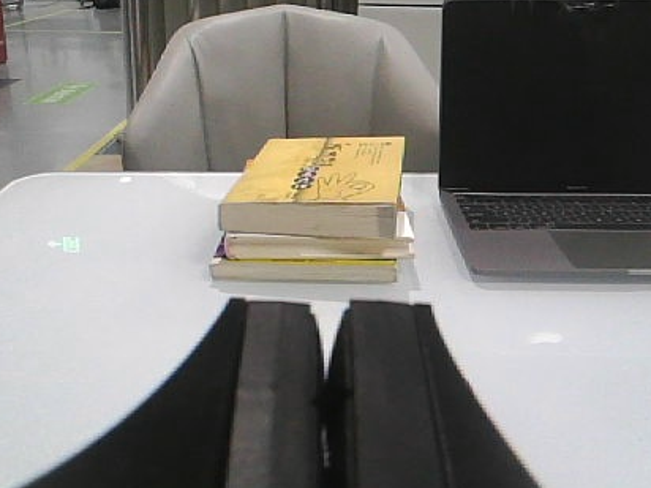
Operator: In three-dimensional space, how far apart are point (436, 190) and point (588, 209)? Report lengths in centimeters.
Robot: It's about 16.4 cm.
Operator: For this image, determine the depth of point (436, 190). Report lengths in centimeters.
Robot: Its depth is about 86.0 cm.
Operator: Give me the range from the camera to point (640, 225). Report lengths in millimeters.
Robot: 734 mm or so.
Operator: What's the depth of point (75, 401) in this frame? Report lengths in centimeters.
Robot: Depth: 48.2 cm.
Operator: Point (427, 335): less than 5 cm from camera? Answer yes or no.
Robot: No.
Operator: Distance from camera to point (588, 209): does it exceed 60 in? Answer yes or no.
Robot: No.
